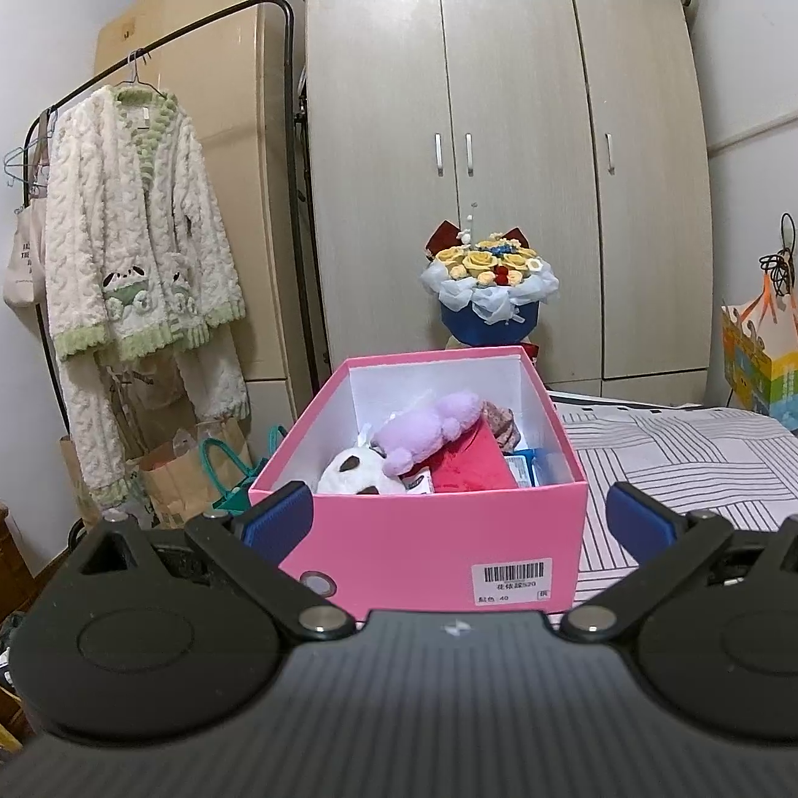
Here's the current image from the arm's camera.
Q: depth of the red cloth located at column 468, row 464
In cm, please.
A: 39.6 centimeters.
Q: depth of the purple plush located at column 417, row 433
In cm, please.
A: 39.3 centimeters.
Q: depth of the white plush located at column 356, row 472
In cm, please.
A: 35.6 centimeters.
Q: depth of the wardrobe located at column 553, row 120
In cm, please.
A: 98.4 centimeters.
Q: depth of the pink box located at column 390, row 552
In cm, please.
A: 26.0 centimeters.
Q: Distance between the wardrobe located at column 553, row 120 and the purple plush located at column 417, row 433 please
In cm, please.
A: 94.6 centimeters.
